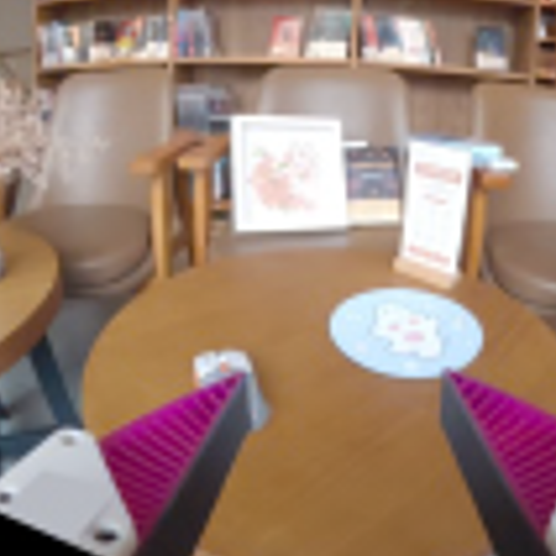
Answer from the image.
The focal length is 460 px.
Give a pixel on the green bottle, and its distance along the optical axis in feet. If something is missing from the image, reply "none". none
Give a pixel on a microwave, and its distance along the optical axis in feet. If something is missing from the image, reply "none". none
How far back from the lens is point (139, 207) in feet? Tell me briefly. I'd estimate 4.3 ft.
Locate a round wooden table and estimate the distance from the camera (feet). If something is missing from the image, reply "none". (312, 406), 1.5 ft
